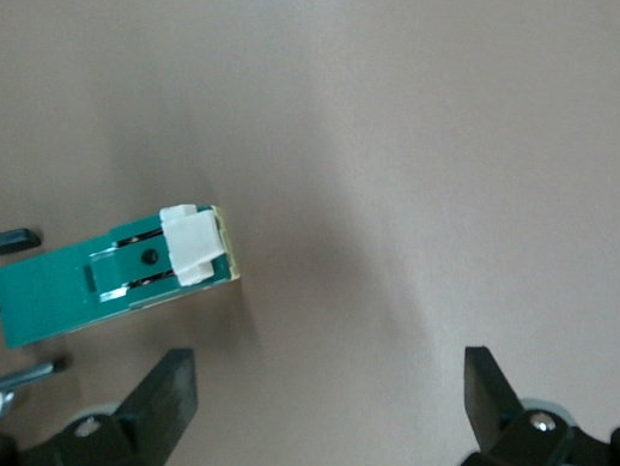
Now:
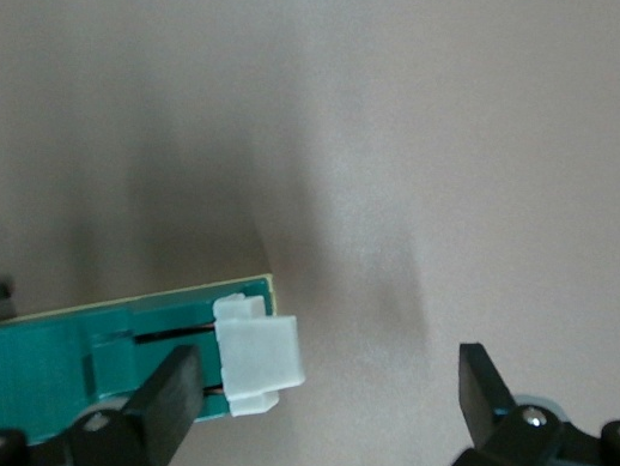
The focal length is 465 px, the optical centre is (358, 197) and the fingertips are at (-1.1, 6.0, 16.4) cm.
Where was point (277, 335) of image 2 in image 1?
[200, 224]
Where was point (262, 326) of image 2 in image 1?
[191, 221]
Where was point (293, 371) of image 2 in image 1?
[214, 245]
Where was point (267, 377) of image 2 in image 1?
[198, 253]
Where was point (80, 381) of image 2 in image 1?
[85, 284]
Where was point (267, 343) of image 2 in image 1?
[195, 230]
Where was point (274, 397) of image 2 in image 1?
[207, 269]
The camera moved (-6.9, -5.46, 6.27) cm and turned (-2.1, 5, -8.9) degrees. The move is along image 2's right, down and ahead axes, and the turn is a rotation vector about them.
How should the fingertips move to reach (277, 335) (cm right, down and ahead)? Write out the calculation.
Same point in image 1: (200, 224)
Lens distortion: small
Without the rotation = (200, 224) rotated by (2.1, -5, 8.9) degrees = (152, 179)
Shift in y = 179 - 335 = -156 px
Pixels from centre = 179 - 197 = -18 px
Depth = (focal length · move down - pixels from centre · move ahead) / shift = (465 · (-5.46) - (-18) · 6.27) / (-156) = (-2538.9 - (-112.86)) / (-156) = -2426.04 / (-156) = 15.6 cm
Right of the camera = (x - centre x) · depth / focal length = (277 - 358) · 15.6 / 465 = -2.7 cm
Down from the camera = (y - centre y) · depth / focal length = (335 - 197) · 15.6 / 465 = 4.6 cm
From the fingertips = (right, down, depth) - fingertips = (-2.7, 4.6, 15.6) - (-1.1, 6.0, 16.4) = (-1.6, -1.4, -0.8) cm
Between the fingers? maybe
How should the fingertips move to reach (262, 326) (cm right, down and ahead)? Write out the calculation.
Same point in image 1: (191, 221)
Lens distortion: small
Without the rotation = (191, 221) rotated by (2.1, -5, 8.9) degrees = (143, 174)
Shift in y = 174 - 326 = -152 px
Pixels from centre = 174 - 197 = -23 px
Depth = (focal length · move down - pixels from centre · move ahead) / shift = (465 · (-5.46) - (-23) · 6.27) / (-152) = (-2538.9 - (-144.21)) / (-152) = -2394.69 / (-152) = 15.8 cm
Right of the camera = (x - centre x) · depth / focal length = (262 - 358) · 15.8 / 465 = -3.3 cm
Down from the camera = (y - centre y) · depth / focal length = (326 - 197) · 15.8 / 465 = 4.4 cm
From the fingertips = (right, down, depth) - fingertips = (-3.3, 4.4, 15.8) - (-1.1, 6.0, 16.4) = (-2.2, -1.6, -0.6) cm
Between the fingers? maybe
